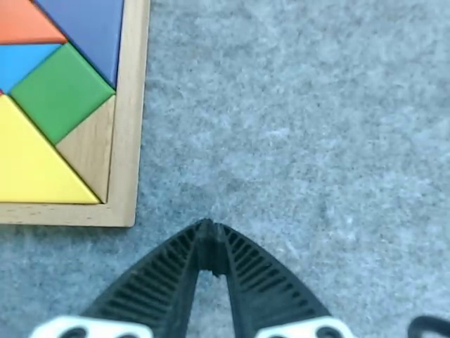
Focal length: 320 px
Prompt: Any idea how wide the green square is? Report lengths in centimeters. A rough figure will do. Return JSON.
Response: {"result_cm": 4}

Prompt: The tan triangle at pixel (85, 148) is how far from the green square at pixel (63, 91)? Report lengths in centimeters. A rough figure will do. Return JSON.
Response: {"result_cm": 3}

